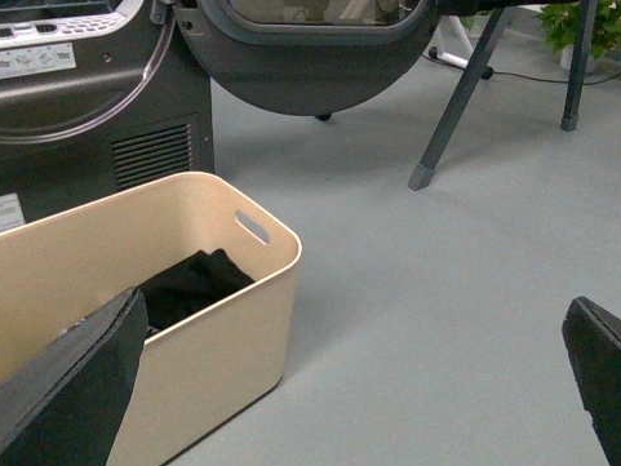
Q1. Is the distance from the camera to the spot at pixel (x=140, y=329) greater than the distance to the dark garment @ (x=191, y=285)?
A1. No.

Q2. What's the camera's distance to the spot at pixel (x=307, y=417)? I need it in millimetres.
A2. 739 mm.

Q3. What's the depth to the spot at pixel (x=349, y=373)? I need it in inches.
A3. 32 in.

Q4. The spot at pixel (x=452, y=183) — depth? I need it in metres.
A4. 1.38 m.

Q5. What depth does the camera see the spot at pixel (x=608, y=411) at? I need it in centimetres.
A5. 9 cm.

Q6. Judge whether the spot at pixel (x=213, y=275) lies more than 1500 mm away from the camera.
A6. No.

